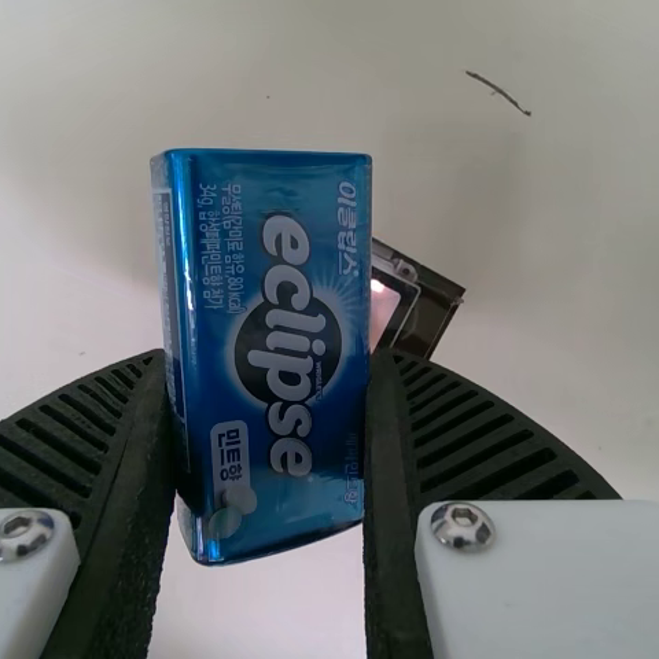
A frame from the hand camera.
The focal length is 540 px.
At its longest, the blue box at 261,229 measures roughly 7.2 centimeters.
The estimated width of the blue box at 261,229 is 3.7 centimeters.
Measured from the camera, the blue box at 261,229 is 9.1 centimeters away.
